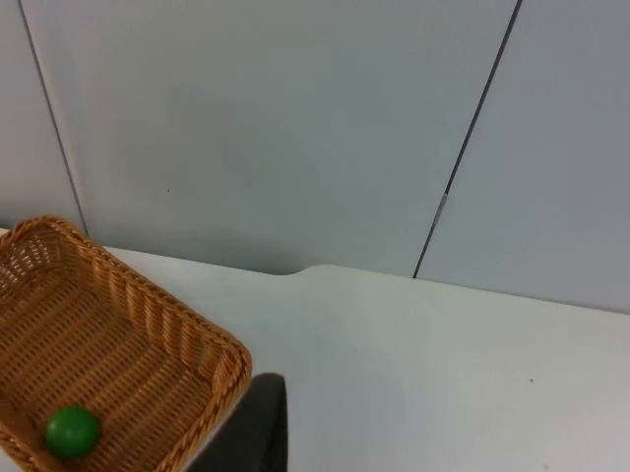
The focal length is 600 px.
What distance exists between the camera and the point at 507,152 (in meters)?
0.56

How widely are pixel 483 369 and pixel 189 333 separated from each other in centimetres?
31.6

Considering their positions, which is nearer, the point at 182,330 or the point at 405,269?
the point at 182,330

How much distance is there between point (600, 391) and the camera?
2.134 ft

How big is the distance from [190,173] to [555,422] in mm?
459

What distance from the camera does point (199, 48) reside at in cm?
51.9

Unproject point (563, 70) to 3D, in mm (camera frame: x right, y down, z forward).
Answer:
(201, -148, 488)

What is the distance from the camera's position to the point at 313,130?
1.869 ft

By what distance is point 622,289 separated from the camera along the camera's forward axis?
2.268 feet

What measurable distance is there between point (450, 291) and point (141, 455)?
38.9 centimetres

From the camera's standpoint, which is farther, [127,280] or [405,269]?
[405,269]

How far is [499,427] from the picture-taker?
60.9 centimetres

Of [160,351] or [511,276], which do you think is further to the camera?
[511,276]

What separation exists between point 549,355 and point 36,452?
52.3 centimetres

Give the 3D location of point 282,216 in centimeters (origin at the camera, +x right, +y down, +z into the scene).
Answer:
(-3.6, -4.1, 67.1)

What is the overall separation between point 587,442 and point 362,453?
231 mm

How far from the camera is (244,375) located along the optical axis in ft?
1.79

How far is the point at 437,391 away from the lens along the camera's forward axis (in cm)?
62.8

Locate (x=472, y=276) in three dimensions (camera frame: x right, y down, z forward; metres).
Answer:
(0.186, 0.028, 0.709)

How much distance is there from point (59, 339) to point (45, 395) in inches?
2.41

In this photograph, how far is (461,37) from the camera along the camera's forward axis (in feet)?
1.57
